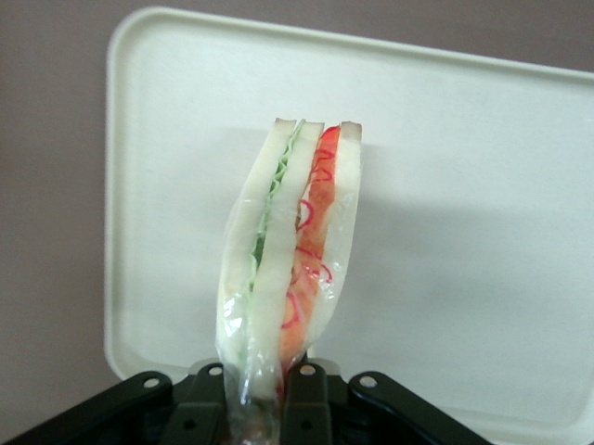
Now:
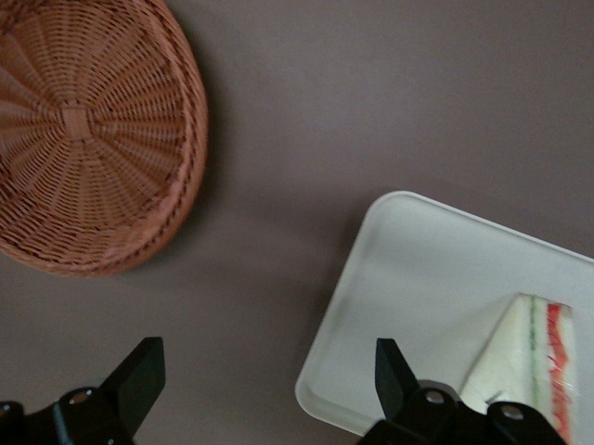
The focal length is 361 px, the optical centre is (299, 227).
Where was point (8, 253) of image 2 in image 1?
out of view
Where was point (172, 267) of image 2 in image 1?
out of view
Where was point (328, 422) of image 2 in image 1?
hidden
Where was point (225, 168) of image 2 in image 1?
out of view
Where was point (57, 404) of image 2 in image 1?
on the gripper
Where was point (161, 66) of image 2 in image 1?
out of view
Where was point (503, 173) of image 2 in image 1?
out of view
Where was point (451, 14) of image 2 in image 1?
out of view
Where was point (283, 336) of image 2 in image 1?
[77, 289]
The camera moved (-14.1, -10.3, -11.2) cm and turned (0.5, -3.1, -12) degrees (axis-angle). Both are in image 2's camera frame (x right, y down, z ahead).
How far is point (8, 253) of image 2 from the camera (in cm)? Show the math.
In image 1: out of view, so can't triangulate
Depth ≈ 35.5 cm
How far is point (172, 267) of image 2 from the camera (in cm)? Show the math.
In image 1: out of view, so can't triangulate
Depth ≈ 38.9 cm
